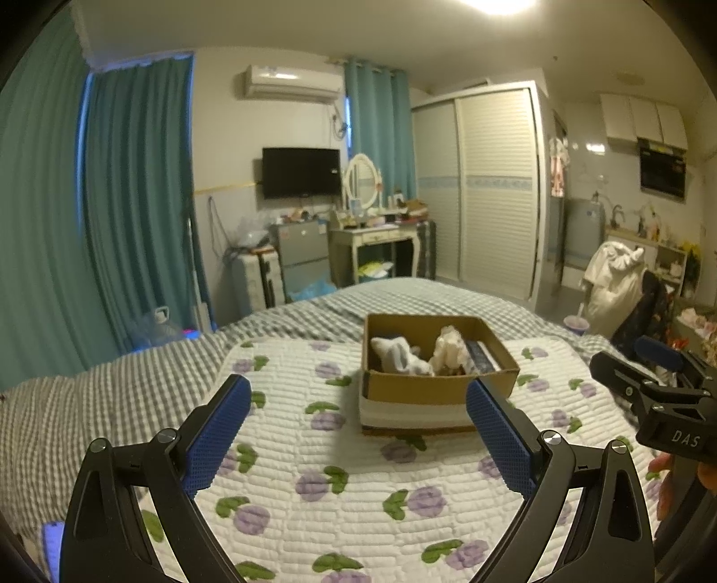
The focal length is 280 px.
depth reading for the floral quilt at (341,485) = 289 mm
brown cardboard box pixel = (437,390)
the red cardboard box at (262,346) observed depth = not visible
